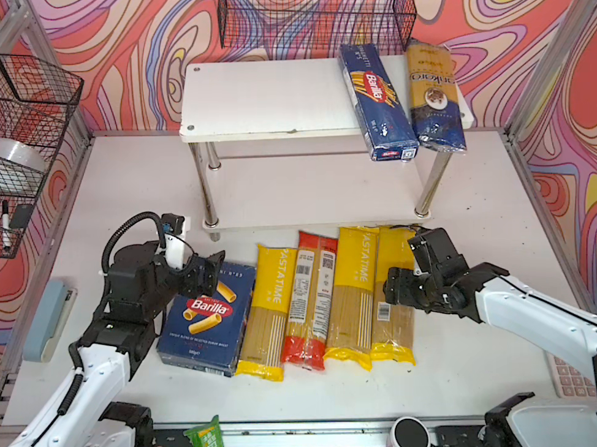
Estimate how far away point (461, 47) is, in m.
1.07
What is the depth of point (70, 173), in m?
1.20
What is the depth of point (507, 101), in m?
1.23
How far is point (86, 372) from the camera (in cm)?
53.9
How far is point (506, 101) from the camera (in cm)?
122.7
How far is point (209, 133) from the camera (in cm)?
74.9
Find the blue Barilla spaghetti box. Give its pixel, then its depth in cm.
(385, 123), 75.0 cm
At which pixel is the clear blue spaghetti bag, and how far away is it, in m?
(436, 114), 0.738 m
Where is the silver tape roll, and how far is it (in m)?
(10, 164), 0.707 m
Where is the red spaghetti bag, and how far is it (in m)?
(305, 338), 0.840 m
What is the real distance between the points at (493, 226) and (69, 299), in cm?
94.5
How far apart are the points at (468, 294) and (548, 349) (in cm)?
11.8
